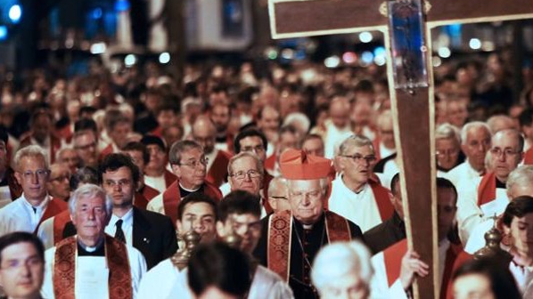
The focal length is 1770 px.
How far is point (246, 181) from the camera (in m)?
10.266
